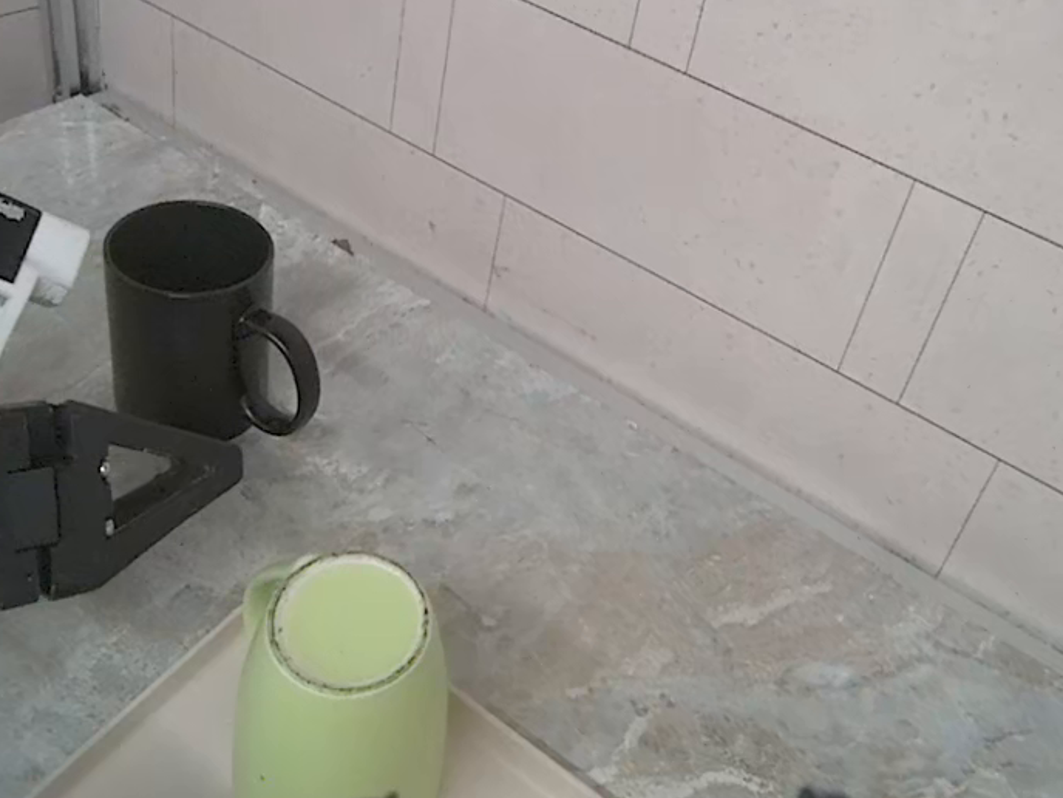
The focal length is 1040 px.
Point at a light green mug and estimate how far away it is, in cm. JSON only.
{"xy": [342, 699], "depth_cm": 35.6}
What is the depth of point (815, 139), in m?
0.554
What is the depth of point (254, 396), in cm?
56.6
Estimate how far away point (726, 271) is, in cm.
61.2
